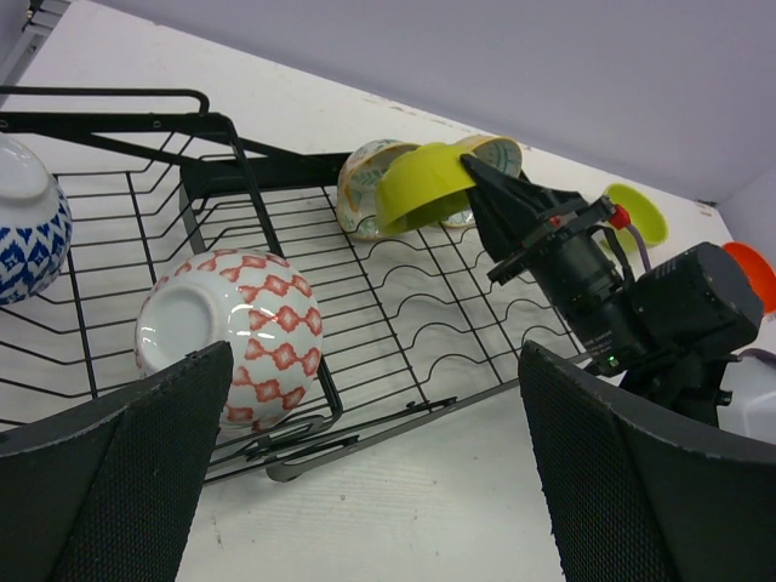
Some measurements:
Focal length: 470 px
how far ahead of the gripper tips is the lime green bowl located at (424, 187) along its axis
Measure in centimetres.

22.5 cm

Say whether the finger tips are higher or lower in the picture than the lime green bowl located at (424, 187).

lower

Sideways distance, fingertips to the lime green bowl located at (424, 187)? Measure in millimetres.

32 mm right

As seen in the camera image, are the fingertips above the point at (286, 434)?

yes

